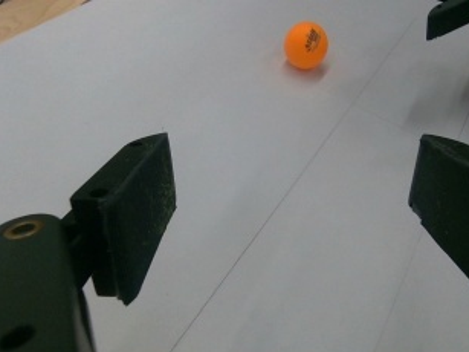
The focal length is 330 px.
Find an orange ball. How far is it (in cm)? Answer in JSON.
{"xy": [306, 39], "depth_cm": 28.6}
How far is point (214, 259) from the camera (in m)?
0.202
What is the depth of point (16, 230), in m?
0.070
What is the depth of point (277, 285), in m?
0.197
